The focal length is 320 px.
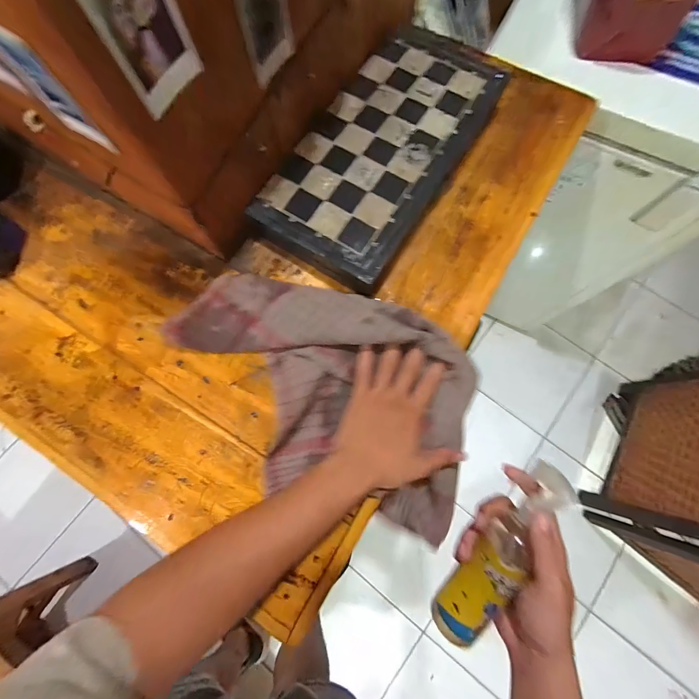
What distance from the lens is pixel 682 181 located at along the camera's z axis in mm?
580

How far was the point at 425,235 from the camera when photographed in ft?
1.447

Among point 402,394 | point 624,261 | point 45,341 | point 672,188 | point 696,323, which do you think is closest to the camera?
point 402,394

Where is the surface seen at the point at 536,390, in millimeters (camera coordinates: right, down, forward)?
(757, 165, 1311)

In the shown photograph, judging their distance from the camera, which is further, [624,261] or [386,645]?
[386,645]

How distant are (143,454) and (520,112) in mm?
693

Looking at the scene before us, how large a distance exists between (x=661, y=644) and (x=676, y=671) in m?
0.077

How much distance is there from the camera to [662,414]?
1014 millimetres

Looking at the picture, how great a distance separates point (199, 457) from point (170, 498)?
0.173 ft

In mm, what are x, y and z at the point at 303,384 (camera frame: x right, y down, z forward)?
(-52, 39, 362)

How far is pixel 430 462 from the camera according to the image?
1.164ft

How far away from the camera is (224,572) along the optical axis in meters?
0.265

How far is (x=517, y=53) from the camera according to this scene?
24.76 inches

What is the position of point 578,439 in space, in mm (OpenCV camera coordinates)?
(880, 344, 1243)

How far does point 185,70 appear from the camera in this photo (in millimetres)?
255

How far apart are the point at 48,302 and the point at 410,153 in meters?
0.510

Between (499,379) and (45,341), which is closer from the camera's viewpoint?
(45,341)

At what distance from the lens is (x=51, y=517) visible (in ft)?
4.193

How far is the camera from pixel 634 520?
98.0 centimetres

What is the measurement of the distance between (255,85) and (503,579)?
0.516 m

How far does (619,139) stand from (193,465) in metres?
0.883

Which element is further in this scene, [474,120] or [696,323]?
[696,323]

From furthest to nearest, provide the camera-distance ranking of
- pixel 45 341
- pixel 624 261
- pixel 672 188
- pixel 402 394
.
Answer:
1. pixel 624 261
2. pixel 672 188
3. pixel 45 341
4. pixel 402 394
